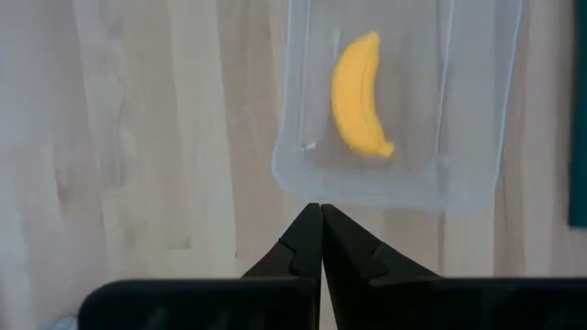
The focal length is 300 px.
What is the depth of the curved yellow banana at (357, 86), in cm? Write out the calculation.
True span ~ 8.3 cm
Opposite edges: (352, 43), (366, 154)
Span in pixels = sqrt((366 - 352)**2 + (154 - 43)**2) = 112 px
Depth = focal length * true span / span in pixels = 300 * 8.3 / 112 = 22.2 cm
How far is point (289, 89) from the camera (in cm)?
25.8
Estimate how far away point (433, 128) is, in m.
0.247
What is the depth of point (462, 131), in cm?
24.5
